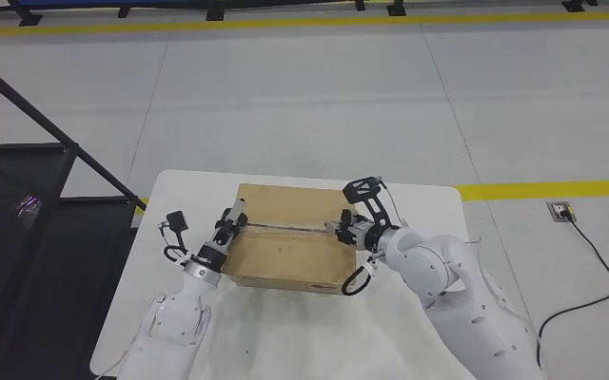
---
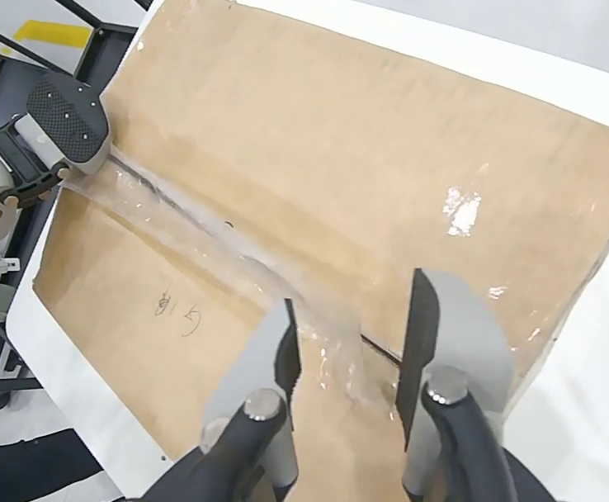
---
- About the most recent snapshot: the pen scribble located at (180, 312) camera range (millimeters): 236
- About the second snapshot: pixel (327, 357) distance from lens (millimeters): 182
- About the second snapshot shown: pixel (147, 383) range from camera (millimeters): 234
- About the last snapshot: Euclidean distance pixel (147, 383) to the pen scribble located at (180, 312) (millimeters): 44
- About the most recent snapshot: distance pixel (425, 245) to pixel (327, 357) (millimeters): 68
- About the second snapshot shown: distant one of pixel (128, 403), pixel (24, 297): pixel (24, 297)
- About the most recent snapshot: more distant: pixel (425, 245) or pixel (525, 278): pixel (425, 245)
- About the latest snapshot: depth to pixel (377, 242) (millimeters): 184
